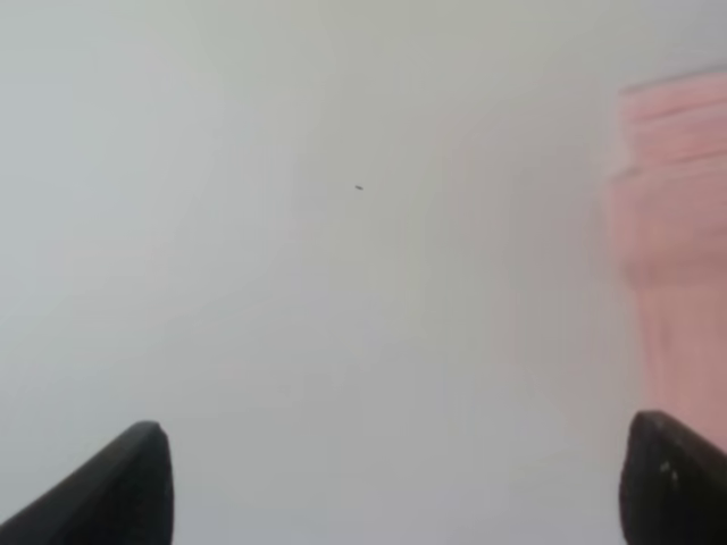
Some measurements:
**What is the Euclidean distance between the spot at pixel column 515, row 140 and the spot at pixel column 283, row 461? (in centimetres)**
13.5cm.

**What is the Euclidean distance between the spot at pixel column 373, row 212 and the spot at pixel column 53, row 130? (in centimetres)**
10.4cm.

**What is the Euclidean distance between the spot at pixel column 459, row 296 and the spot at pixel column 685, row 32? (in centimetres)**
10.1cm.

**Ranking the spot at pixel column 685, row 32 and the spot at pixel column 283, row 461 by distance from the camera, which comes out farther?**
The spot at pixel column 283, row 461.

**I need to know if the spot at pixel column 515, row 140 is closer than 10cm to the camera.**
No.

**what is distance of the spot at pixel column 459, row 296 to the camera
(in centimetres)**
22.4cm.

